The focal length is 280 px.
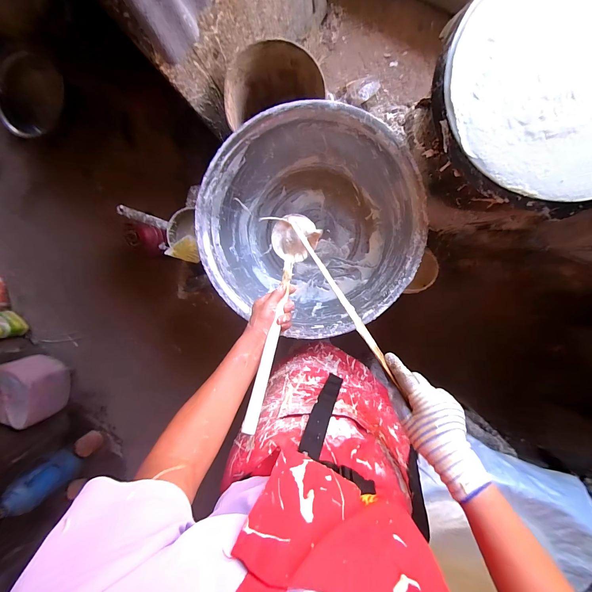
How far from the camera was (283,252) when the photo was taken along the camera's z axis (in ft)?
1.930

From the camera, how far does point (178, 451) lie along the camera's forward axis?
1.177 ft

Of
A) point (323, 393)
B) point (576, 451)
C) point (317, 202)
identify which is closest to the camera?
point (323, 393)

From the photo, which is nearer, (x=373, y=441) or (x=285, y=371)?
(x=373, y=441)

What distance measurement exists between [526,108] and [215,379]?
24.83 inches

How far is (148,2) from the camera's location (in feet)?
1.726

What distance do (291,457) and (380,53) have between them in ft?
5.093

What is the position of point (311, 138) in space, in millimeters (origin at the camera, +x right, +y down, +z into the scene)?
(39, -395, 707)

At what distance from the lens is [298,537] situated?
0.735 feet

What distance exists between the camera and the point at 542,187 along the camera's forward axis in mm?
440

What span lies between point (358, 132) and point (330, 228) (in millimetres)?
243

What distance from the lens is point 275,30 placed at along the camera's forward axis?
0.993m

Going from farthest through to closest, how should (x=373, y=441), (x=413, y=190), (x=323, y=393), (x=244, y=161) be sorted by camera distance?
(x=244, y=161) > (x=413, y=190) > (x=323, y=393) > (x=373, y=441)

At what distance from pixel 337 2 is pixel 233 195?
3.960ft

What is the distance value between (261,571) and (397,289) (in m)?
0.537

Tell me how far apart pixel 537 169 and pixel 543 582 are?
1.728ft

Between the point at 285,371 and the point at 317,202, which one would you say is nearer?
the point at 285,371

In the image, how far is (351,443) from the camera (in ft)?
1.339

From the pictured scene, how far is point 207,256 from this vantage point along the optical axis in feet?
2.264

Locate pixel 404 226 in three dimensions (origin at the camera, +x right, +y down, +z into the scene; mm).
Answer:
(258, -166, 671)

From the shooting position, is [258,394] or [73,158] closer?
[258,394]

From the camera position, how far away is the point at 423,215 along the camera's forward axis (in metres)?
0.603

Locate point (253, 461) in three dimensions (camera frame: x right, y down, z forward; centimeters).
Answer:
(-6.3, 24.1, 41.1)
